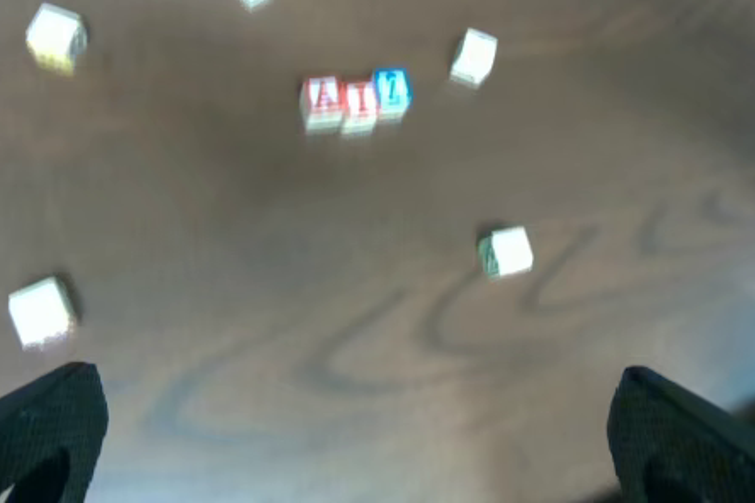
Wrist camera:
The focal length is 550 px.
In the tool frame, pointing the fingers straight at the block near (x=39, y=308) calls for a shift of 8.0 inches to the left and 5.9 inches down.
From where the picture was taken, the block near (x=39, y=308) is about 14.0 inches away.
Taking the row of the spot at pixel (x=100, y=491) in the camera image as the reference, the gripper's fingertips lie above it.
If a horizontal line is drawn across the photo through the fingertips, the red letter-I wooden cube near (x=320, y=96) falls above it.
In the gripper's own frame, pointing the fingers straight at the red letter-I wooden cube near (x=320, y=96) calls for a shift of 1.0 inches to the left and 2.1 inches down.
